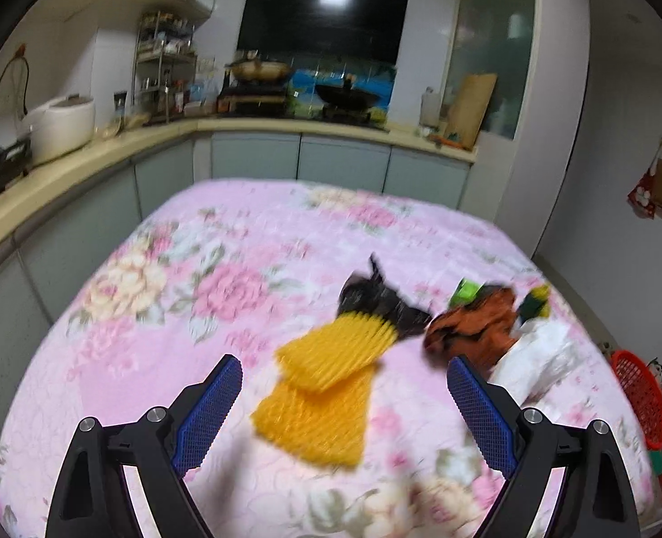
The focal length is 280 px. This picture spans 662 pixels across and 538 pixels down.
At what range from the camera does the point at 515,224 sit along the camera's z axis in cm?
93.7

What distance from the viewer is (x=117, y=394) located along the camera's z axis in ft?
0.47

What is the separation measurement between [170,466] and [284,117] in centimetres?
120.8

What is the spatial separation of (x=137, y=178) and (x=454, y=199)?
123.7 centimetres

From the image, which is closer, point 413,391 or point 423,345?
point 413,391

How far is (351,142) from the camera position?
3.312 ft

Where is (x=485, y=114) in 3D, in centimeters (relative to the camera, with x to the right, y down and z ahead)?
(66.7, -69.5, 94.4)

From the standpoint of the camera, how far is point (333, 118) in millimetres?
1176

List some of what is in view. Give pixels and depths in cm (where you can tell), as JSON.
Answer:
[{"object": "basket", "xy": [640, 400]}, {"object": "orange-brown wrapper", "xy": [473, 328], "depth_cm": 18.0}, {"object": "black wrapper", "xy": [379, 301], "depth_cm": 21.3}, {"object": "foam net", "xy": [320, 391]}]

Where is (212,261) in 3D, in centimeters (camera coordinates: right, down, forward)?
(-12.9, -0.9, 28.5)

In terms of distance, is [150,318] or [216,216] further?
[216,216]

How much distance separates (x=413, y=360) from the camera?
21.5 cm

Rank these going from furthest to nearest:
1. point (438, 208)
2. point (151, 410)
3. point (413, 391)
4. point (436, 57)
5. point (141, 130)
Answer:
point (436, 57) → point (141, 130) → point (438, 208) → point (413, 391) → point (151, 410)

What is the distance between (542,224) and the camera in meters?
0.93

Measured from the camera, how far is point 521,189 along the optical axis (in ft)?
2.79

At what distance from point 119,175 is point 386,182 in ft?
3.17

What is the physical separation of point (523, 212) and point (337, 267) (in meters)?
1.00

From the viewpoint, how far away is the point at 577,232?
1.57 metres
